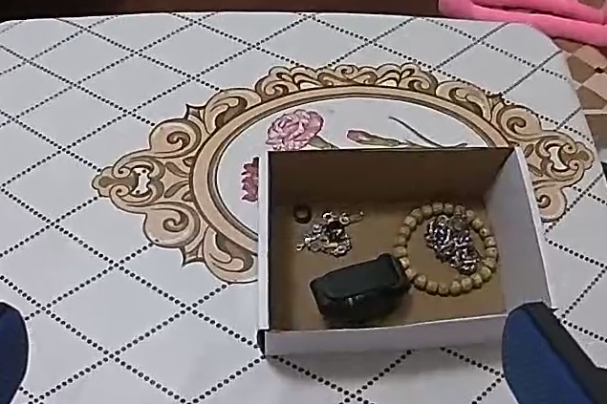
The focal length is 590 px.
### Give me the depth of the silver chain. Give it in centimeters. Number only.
41.2

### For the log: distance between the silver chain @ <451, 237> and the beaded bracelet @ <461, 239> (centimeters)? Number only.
0.7

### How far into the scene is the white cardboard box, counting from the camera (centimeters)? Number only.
41.3

